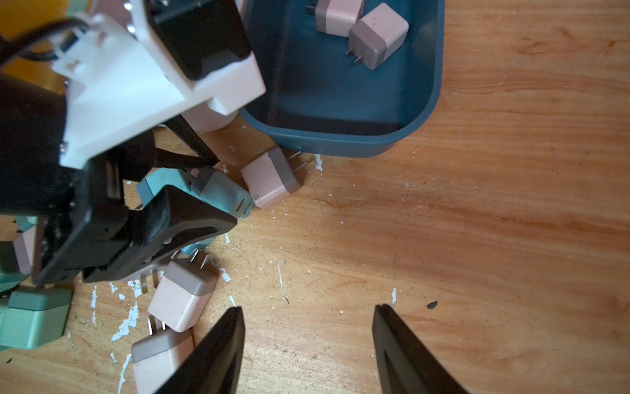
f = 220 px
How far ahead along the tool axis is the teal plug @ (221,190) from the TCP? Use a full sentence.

Counting only the direction the gripper points, the teal plug @ (221,190) is ahead of the jaw tips by 10.9 cm.

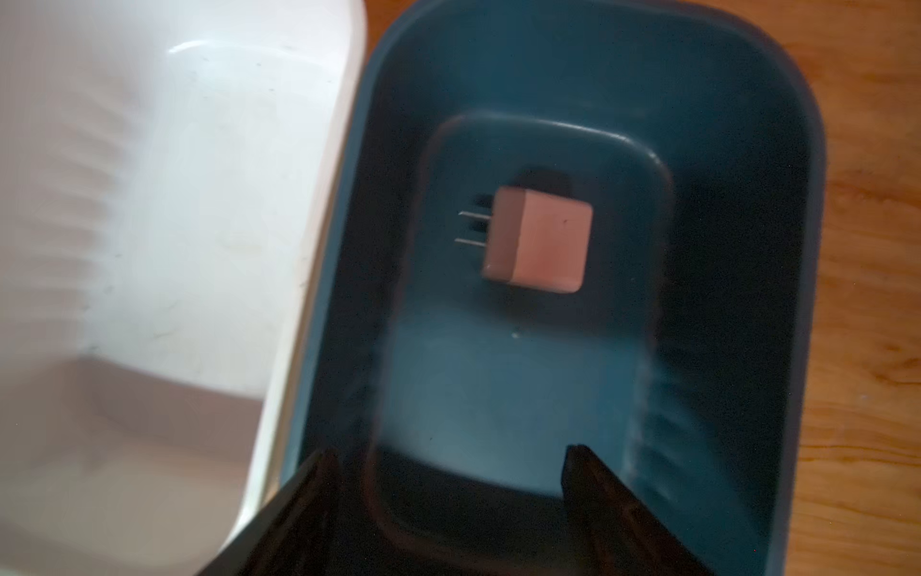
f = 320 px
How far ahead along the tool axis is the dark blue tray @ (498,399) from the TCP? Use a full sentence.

Counting only the direction the gripper points, the dark blue tray @ (498,399) is ahead of the jaw tips by 6.5 cm.

